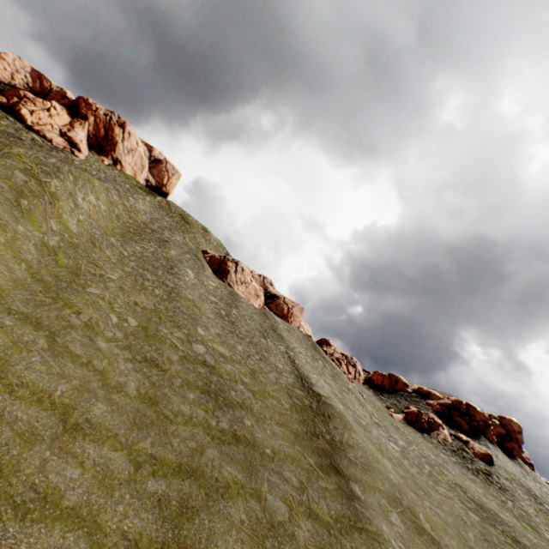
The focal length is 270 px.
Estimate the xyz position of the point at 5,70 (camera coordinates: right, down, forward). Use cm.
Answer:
(-5082, -3850, 5188)

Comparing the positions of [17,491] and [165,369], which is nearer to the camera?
[17,491]

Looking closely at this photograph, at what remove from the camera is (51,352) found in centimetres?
1277

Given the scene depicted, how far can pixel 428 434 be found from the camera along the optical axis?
43.2 metres

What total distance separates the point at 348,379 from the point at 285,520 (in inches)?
1443

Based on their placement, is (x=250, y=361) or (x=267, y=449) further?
(x=250, y=361)

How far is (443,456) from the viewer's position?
1471 inches

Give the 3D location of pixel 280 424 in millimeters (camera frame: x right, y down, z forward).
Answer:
(390, 10463, 19188)

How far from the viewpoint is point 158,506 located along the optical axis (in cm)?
980

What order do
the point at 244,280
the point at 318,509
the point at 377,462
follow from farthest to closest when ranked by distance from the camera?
the point at 244,280
the point at 377,462
the point at 318,509

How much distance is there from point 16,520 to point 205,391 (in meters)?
11.2

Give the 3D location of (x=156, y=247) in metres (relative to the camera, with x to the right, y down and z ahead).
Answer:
(-16.30, -3.73, 37.94)

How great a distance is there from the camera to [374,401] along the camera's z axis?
4791cm

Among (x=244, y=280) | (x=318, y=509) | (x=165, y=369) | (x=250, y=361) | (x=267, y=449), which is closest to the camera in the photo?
(x=318, y=509)

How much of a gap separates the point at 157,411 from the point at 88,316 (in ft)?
25.3

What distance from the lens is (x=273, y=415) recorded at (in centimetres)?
1981

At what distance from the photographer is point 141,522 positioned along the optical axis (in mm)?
9008

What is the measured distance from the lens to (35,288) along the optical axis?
613 inches

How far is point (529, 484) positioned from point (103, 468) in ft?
206

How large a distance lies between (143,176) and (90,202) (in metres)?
39.6

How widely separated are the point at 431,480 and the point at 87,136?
77632 mm

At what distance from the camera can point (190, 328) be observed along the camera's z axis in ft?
82.5

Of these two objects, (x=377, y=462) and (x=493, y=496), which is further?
(x=493, y=496)
